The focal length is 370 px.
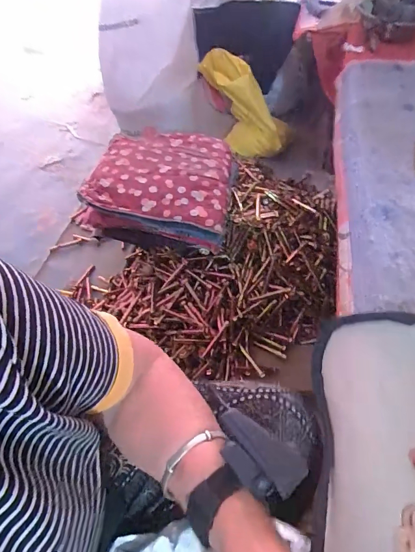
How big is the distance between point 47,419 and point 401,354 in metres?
0.32

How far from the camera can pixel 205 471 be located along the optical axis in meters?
0.28

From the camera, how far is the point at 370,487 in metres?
0.33

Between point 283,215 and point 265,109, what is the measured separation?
65.3 centimetres

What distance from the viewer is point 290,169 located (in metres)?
1.50

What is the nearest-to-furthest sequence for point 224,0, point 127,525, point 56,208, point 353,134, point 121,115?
point 127,525, point 353,134, point 56,208, point 224,0, point 121,115

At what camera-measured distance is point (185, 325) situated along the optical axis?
830 millimetres

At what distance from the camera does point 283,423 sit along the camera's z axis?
0.35 metres

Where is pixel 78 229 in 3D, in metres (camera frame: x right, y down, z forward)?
(-0.429, -0.155, 1.229)

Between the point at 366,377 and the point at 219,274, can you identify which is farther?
the point at 219,274

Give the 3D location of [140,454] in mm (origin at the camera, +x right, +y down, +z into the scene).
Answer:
(-62, 166, 343)

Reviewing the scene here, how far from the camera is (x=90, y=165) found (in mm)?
1492

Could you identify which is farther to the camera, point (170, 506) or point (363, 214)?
point (363, 214)

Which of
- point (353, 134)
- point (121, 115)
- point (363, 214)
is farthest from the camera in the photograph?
point (121, 115)

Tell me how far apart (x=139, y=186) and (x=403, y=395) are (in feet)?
2.17

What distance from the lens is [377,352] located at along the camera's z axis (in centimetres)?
37.7

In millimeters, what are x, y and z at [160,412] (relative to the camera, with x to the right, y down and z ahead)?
(-41, 121, 327)

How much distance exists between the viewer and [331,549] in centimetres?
30.8

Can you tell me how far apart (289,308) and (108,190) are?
491mm

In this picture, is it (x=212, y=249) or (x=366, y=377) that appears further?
(x=212, y=249)

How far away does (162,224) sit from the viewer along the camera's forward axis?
0.80m

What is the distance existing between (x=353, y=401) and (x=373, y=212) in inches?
10.44

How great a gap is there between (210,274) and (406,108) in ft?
1.76
